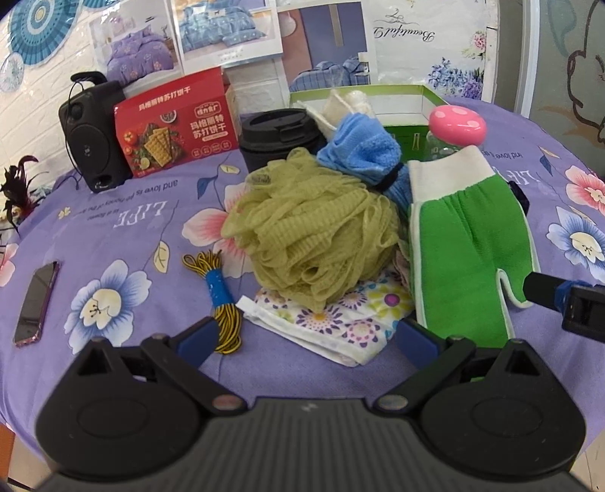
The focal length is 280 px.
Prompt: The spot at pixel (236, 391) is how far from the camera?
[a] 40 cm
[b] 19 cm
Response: b

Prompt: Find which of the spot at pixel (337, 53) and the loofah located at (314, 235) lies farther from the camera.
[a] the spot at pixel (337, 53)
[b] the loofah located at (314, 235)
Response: a

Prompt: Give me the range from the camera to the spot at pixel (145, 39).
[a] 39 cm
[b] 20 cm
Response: a

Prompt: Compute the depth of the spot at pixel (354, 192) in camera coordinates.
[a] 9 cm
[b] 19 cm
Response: b

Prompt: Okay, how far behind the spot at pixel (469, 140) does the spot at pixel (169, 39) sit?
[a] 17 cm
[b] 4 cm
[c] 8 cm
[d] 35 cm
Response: a

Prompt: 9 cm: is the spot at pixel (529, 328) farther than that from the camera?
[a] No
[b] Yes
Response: b

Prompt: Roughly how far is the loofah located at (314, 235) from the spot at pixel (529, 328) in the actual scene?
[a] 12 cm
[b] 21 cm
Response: b

